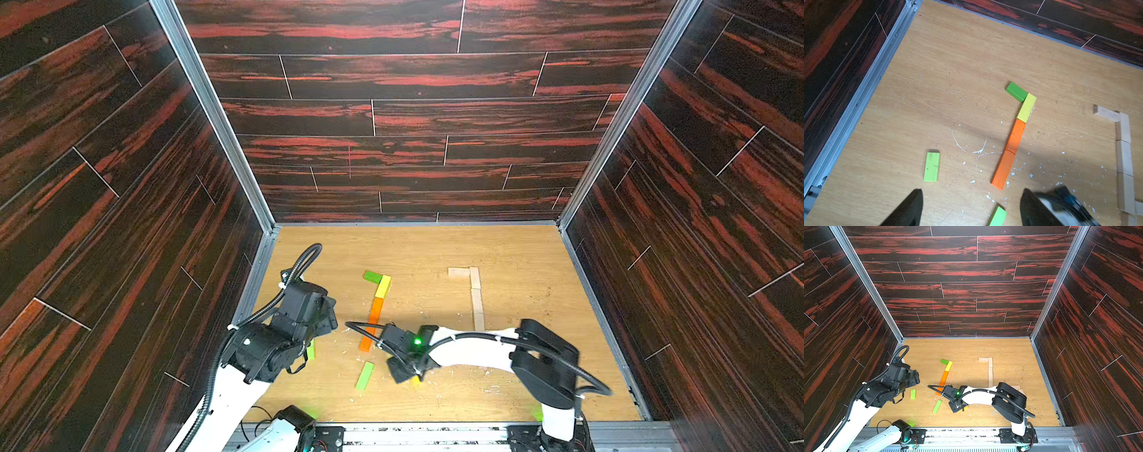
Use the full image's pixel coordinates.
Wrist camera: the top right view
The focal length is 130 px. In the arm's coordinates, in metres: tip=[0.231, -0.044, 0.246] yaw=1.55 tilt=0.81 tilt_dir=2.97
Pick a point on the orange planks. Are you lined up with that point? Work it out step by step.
Orange planks: at (1015, 137)
Going straight down, the gripper lands at: (953, 176)
Error right in the image ≈ 0.162 m
Error up in the image ≈ 0.090 m
Image right, in the arm's axes = (cos(yaw), sin(yaw)) = (cos(1.55), sin(1.55)) = (0.021, 1.000)
Image up, in the arm's axes = (-sin(yaw), cos(yaw)) = (-1.000, 0.021)
Move = error right × image right + error up × image up = 0.162 × (0.021, 1.000) + 0.090 × (-1.000, 0.021) = (-0.087, 0.164) m
Target = tip + move = (0.231, -0.044) + (-0.087, 0.164) = (0.144, 0.120) m
Distance to move = √((-0.087)² + 0.164²) = 0.186 m
Lined up (within 0.02 m)? 0.186 ≥ 0.02, so no
